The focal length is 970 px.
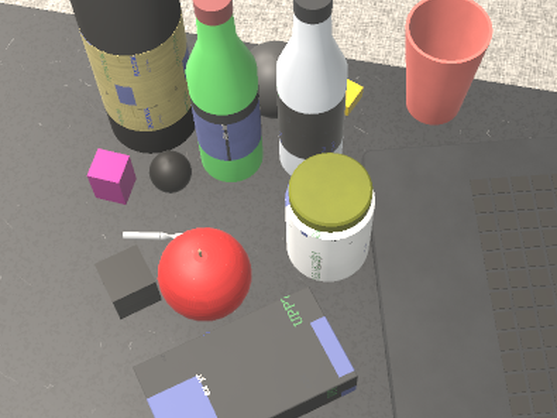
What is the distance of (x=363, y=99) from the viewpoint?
0.96 m

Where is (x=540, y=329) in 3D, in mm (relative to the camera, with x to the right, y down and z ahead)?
(227, 104, 836)

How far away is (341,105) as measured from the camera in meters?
0.84

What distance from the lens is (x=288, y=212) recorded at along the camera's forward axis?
0.80 meters

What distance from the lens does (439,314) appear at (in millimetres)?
845

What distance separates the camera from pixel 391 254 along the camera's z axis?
34.35 inches

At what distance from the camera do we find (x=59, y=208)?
91.6cm

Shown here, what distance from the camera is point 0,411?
0.82 metres

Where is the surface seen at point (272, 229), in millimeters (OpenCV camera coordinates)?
(-5, 19, 901)

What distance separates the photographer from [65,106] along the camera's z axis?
97.0cm

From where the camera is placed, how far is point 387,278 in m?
0.86
